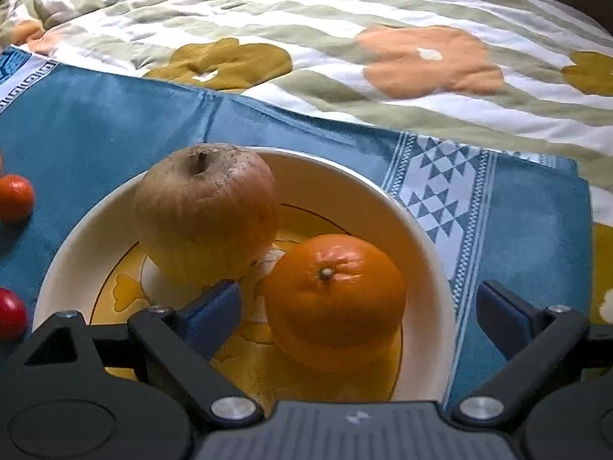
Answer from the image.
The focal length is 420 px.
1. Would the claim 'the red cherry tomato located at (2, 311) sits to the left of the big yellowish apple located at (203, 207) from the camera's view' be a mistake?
no
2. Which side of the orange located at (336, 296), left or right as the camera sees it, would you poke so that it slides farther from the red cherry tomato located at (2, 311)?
left
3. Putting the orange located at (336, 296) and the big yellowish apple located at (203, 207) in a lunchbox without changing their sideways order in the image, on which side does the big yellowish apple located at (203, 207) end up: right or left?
left
